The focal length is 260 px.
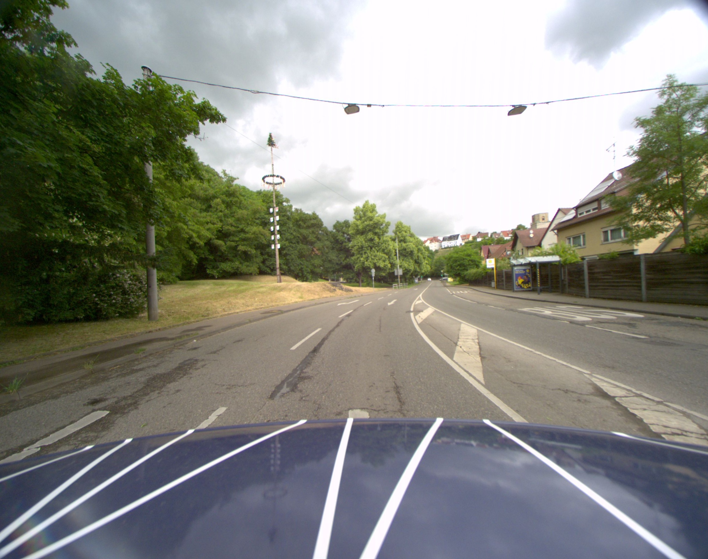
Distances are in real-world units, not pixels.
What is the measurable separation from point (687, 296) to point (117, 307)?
70.0 ft

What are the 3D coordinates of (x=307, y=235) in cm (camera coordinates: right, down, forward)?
(-1051, -981, 5958)

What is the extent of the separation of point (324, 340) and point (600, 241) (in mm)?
30487

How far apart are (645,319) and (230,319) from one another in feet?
51.8

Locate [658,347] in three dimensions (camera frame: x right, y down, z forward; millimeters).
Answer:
(7125, 1586, 6263)

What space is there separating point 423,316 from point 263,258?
3672 cm

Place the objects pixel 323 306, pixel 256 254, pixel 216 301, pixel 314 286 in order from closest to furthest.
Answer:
pixel 216 301 < pixel 323 306 < pixel 314 286 < pixel 256 254

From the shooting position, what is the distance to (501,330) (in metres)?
8.61

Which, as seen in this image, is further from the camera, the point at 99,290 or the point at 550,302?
the point at 550,302

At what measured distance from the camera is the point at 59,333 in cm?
830

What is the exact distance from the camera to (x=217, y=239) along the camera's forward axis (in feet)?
122

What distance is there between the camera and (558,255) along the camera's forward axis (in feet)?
64.4

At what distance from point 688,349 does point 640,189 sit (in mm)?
9133

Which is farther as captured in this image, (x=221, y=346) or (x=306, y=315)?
(x=306, y=315)

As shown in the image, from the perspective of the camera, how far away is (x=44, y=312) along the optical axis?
7.01m

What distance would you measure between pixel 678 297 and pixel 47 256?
2027 cm

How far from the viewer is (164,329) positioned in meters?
9.52

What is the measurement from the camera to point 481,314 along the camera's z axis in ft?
40.6

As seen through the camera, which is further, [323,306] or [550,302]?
[323,306]

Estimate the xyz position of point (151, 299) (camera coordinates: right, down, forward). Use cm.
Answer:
(-768, 77, 991)

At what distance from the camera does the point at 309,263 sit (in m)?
60.5

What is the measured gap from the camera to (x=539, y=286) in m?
22.0

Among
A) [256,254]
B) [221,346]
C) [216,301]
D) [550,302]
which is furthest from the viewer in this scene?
[256,254]
